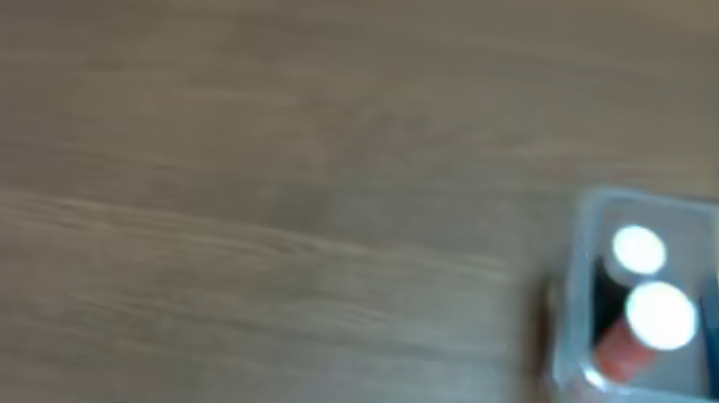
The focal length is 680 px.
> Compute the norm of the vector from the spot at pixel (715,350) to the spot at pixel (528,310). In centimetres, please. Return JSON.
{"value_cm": 13.1}
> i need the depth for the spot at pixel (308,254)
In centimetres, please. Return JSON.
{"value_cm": 48.0}
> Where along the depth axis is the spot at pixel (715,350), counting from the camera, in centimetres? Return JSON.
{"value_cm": 42.7}
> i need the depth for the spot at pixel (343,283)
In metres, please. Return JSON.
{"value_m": 0.470}
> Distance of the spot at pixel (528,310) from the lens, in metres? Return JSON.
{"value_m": 0.463}
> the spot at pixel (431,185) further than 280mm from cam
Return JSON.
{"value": true}
